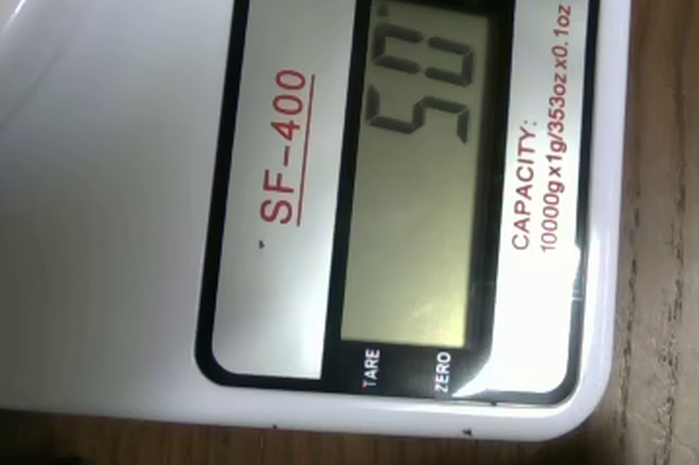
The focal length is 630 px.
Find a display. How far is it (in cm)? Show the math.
Pixel: (427, 63)
Edges: (404, 343), (435, 7)
Size in the image = √((435 − 404)² + (343 − 7)²) = 337 px
Actual size ≈ 5.2 cm
Depth = focal length × actual size ÷ size in the image = 630 × 5.2 ÷ 337 = 9.7 cm
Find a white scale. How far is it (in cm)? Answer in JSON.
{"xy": [205, 162], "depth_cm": 9.0}
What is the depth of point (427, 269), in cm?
9.4
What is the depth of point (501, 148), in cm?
9.8
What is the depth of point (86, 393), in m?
0.085
